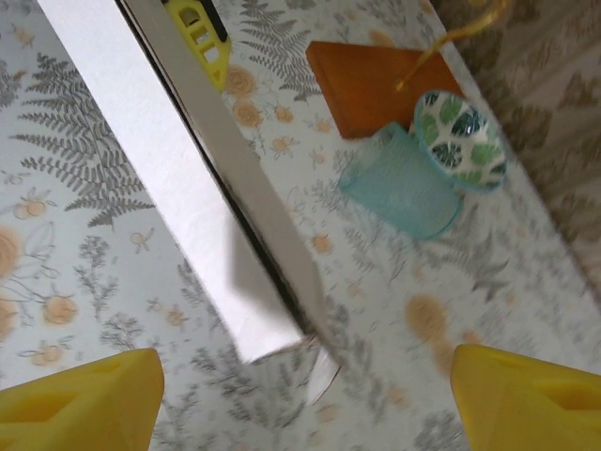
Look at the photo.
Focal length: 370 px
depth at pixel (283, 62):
40.0 centimeters
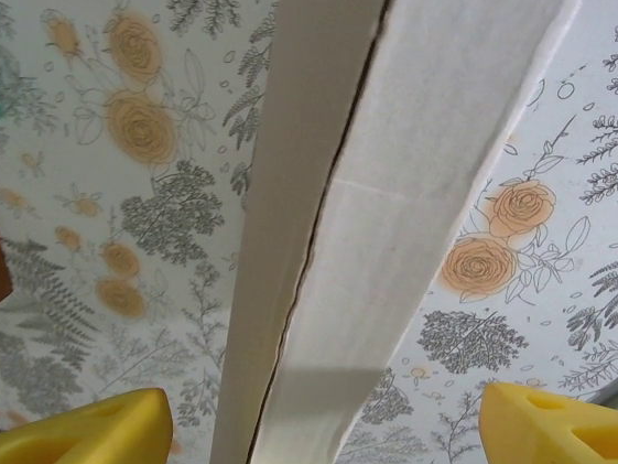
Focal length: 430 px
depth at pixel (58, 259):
31.7 centimeters
